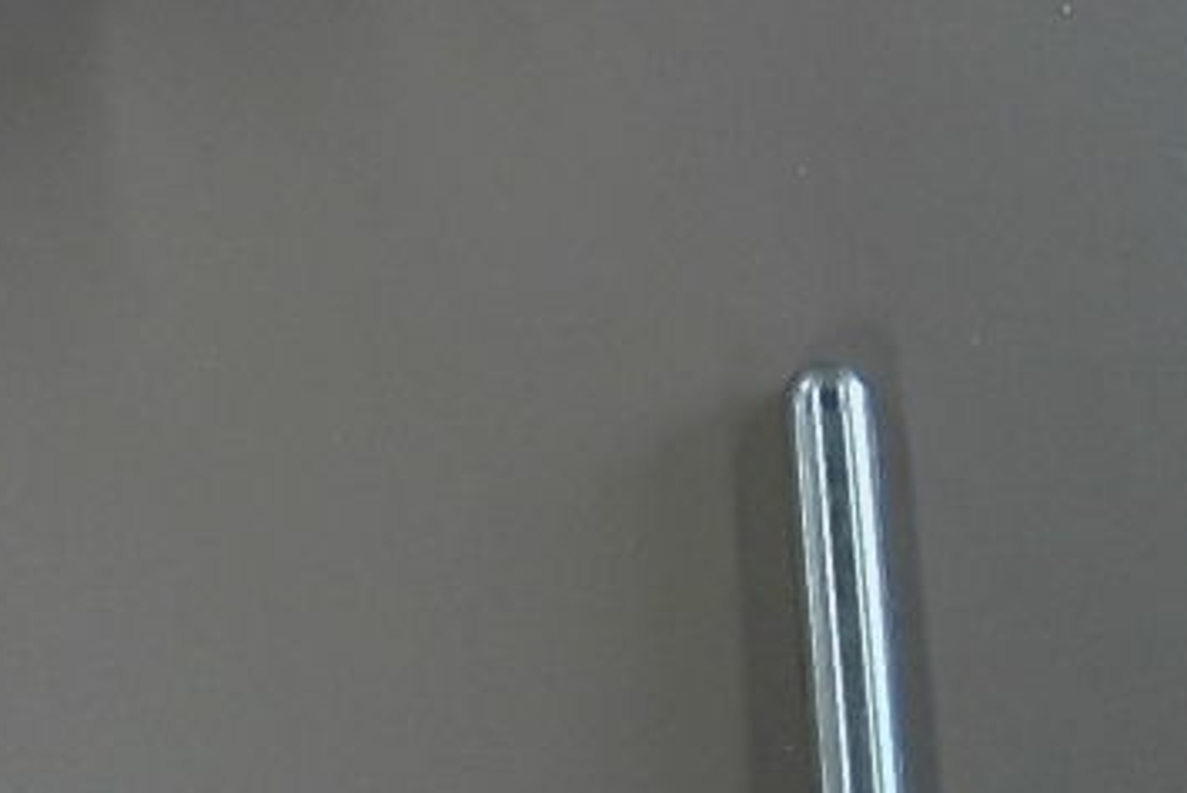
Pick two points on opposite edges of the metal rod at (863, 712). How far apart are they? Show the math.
Actual size ≈ 2.2 cm
Opposite edges: (814, 715), (897, 710)
Size in the image = √((897 − 814)² + (715 − 710)²) = 83 px
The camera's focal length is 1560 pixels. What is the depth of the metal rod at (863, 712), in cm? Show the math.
Distance = focal length × actual size / size in the image = 1560 × 2.2 / 83 = 41.3 cm
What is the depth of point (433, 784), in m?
0.43
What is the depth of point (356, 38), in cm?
44.1
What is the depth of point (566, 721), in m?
0.43
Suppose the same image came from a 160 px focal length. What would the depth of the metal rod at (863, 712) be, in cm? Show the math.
Distance = focal length × actual size / size in the image = 160 × 2.2 / 83 = 4.2 cm
